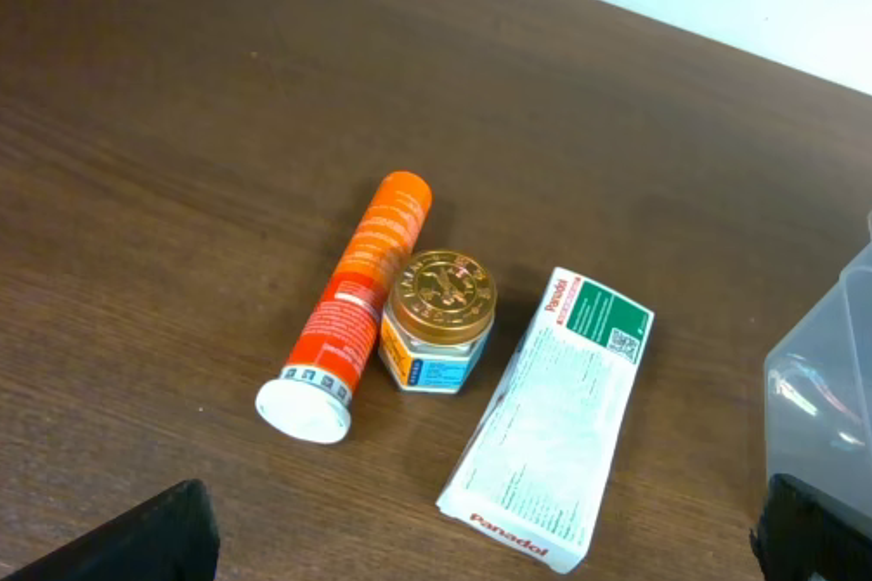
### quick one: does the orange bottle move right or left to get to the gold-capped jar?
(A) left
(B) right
B

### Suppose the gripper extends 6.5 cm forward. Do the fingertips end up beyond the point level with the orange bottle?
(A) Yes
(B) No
B

